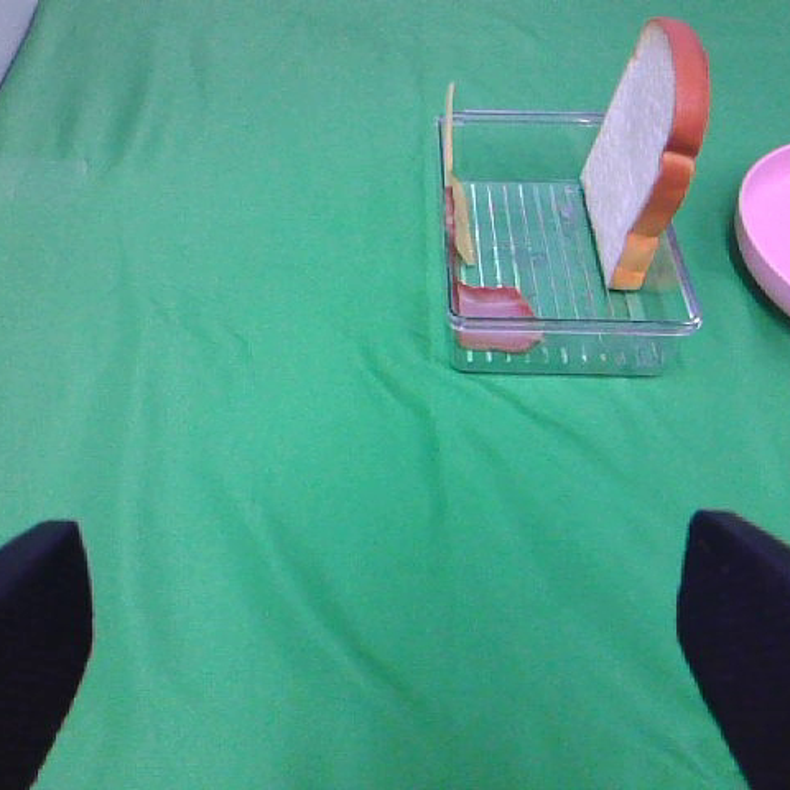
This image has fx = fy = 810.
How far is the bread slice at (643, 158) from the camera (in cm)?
45.3
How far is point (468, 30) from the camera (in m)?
0.705
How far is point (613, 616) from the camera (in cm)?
37.4
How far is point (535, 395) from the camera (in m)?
0.454
